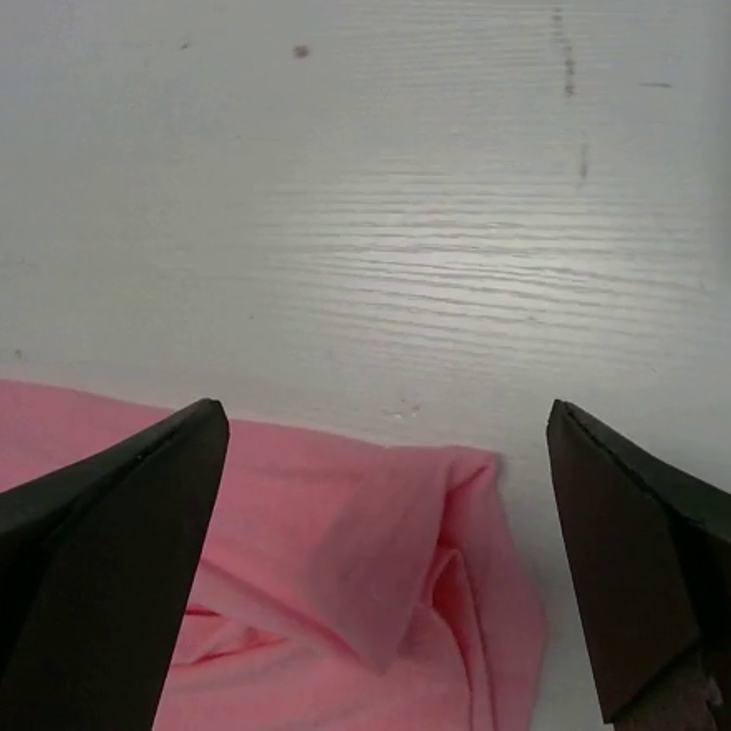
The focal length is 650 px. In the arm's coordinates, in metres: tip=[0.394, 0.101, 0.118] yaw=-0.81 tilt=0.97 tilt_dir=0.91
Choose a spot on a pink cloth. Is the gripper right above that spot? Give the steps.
Pink cloth: at (367, 599)
Going straight down, the gripper lands at: (456, 404)
Offset right in the image ≈ -0.034 m
Offset up in the image ≈ -0.074 m
Image right, in the arm's axes = (cos(yaw), sin(yaw)) = (cos(-0.81), sin(-0.81)) = (0.689, -0.724)
Image up, in the arm's axes = (-sin(yaw), cos(yaw)) = (0.724, 0.689)
Move = offset right × image right + offset up × image up = -0.034 × (0.689, -0.724) + (-0.074) × (0.724, 0.689) = (-0.077, -0.026) m
New position = tip + move = (0.394, 0.101) + (-0.077, -0.026) = (0.317, 0.075) m
Distance to move = √((-0.077)² + (-0.026)²) = 0.081 m
Lined up (within 0.02 m)? 0.081 ≥ 0.02, so no
